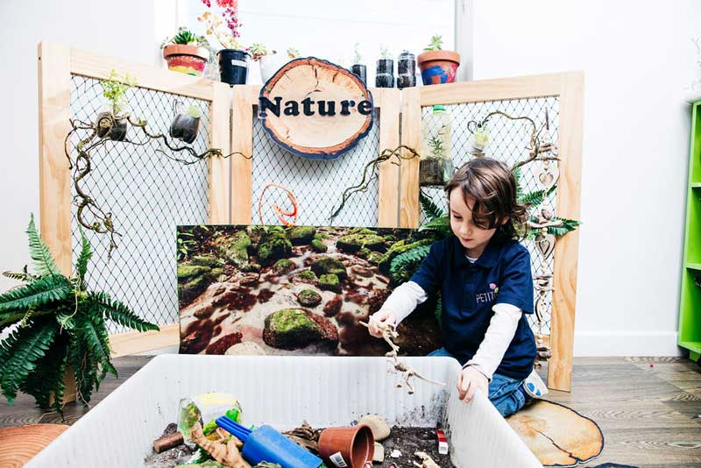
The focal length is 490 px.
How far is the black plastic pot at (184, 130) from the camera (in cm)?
211.3
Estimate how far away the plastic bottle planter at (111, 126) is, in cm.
182.6
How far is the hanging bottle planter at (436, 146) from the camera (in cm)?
219.3
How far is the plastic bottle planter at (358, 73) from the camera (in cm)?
237.3
